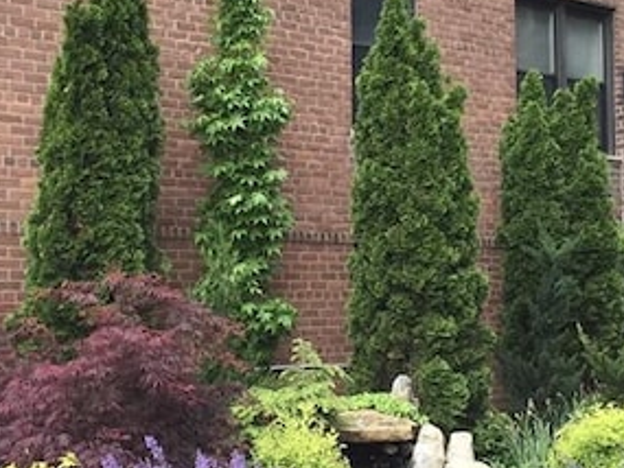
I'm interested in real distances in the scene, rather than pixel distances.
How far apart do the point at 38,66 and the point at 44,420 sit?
10.9ft

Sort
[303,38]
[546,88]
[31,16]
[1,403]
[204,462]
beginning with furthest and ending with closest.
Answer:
1. [546,88]
2. [303,38]
3. [31,16]
4. [1,403]
5. [204,462]

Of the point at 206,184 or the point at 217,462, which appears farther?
the point at 206,184

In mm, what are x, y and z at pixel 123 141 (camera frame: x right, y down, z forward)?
(-1264, -624, 7604)

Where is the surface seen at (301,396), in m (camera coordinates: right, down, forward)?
(-0.07, 1.05, 7.29)

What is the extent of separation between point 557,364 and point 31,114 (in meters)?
4.70

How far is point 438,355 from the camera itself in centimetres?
852

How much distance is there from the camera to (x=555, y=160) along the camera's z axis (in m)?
10.3

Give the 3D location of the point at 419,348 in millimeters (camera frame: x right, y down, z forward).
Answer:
(804, 863, 8507)

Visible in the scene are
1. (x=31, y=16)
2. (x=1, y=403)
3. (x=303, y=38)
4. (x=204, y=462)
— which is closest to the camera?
(x=204, y=462)

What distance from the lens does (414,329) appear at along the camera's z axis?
852 centimetres

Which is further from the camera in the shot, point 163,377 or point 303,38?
point 303,38

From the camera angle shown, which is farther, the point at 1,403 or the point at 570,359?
the point at 570,359

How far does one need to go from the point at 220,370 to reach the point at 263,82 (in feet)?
9.24

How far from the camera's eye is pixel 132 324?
6.33m

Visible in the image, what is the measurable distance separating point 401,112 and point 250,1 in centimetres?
148

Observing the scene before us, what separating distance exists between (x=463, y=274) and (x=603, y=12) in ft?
17.2

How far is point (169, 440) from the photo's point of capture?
6062mm

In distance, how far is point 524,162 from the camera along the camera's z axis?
10.5m

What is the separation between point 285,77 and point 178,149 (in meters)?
1.29

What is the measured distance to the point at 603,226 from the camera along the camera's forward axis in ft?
32.8

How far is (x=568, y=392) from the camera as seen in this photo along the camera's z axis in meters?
9.39

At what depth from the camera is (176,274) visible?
8.81 m
